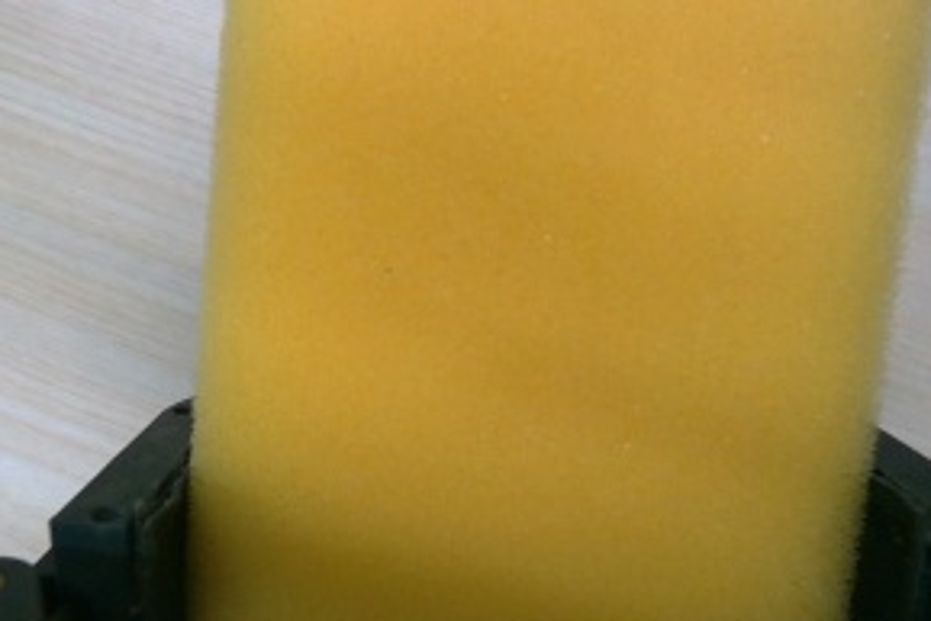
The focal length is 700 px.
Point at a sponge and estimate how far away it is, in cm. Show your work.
Pixel: (558, 197)
Opposite edges: (202, 317), (877, 366)
Span in the image = sqrt((877 - 202)^2 + (366 - 317)^2) = 677 px
Physical span ≈ 6.7 cm
Distance from the camera = focal length * physical span / span in the image = 700 * 6.7 / 677 = 6.9 cm
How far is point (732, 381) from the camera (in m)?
0.07
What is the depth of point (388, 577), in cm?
7.1
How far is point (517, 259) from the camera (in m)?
0.07
